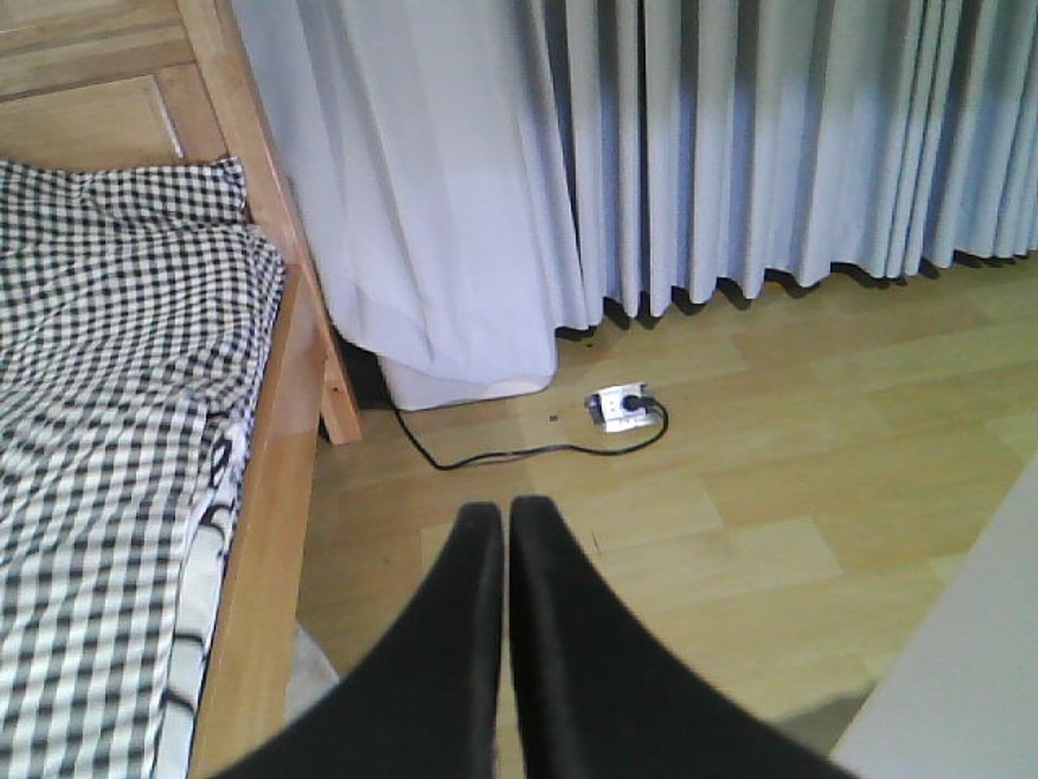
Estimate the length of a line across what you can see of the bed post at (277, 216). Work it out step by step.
Physical span ≈ 6.6 cm
Endpoints: (257, 223), (295, 211)
Span in pixels = √((295 − 257)² + (223 − 211)²) = 40 px
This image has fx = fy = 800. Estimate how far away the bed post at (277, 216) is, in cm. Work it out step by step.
Depth = focal length × physical span / span in pixels = 800 × 6.6 / 40 = 132.0 cm
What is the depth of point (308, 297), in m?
1.395
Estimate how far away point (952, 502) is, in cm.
129.3
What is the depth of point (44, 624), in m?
0.593
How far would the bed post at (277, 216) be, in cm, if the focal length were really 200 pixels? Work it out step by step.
Depth = focal length × physical span / span in pixels = 200 × 6.6 / 40 = 33.0 cm
